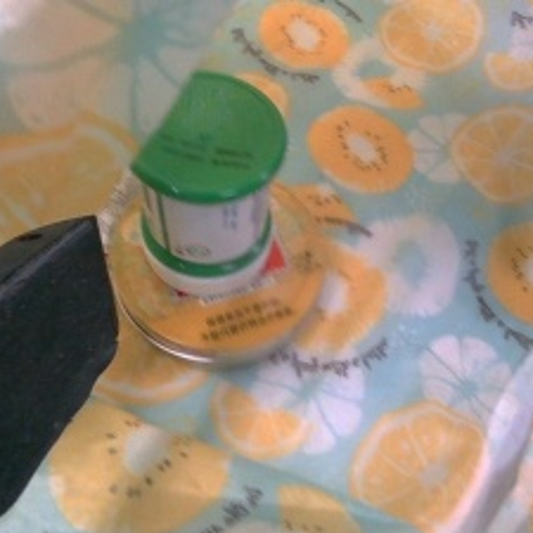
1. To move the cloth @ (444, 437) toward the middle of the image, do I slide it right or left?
left
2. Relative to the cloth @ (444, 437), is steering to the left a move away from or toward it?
away from
